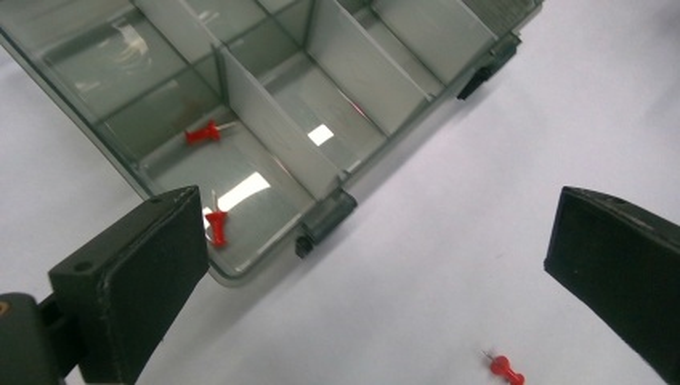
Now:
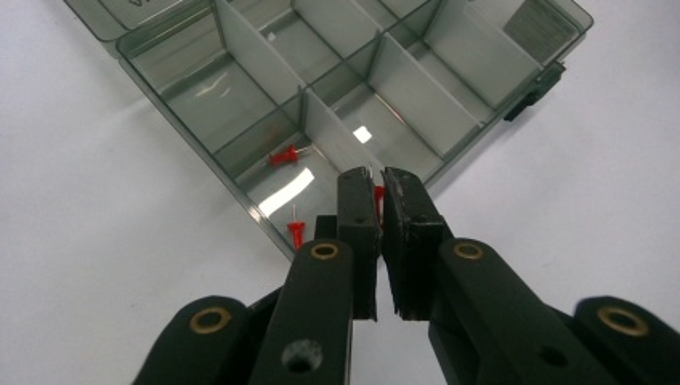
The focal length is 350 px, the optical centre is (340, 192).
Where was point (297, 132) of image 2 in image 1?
[221, 105]
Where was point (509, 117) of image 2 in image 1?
[462, 96]
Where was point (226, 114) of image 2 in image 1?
[133, 83]
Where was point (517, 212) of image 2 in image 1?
[470, 199]
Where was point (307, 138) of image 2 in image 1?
[233, 113]
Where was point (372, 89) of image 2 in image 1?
[312, 59]
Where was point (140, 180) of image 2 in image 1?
[13, 161]
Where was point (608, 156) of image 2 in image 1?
[562, 140]
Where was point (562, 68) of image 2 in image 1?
[517, 40]
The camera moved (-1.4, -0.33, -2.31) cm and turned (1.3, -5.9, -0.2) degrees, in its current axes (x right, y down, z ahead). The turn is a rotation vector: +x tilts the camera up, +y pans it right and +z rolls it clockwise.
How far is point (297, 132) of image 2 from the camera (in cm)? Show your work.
Same point in image 1: (221, 105)
Lens distortion: small
Without the rotation = (221, 105) rotated by (-1.3, 5.9, 0.2) degrees = (261, 115)
Parallax in x = 261 - 297 = -36 px
Pixels from centre = 261 - 340 = -79 px
Depth = (focal length × move right - pixels from centre × move ahead) / parallax = (350 × (-1.4) - (-79) × (-2.31)) / (-36) = (-490 - 182.49) / (-36) = -672.49 / (-36) = 18.7 cm
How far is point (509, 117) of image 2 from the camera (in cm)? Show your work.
Same point in image 1: (462, 96)
Lens distortion: small
Without the rotation = (462, 96) rotated by (-1.3, 5.9, 0.2) degrees = (504, 101)
Parallax in y = 101 - 117 = -16 px
Pixels from centre = 101 - 192 = -91 px
Depth = (focal length × move down - pixels from centre × move ahead) / parallax = (350 × (-0.33) - (-91) × (-2.31)) / (-16) = (-115.5 - 210.21) / (-16) = -325.71 / (-16) = 20.4 cm
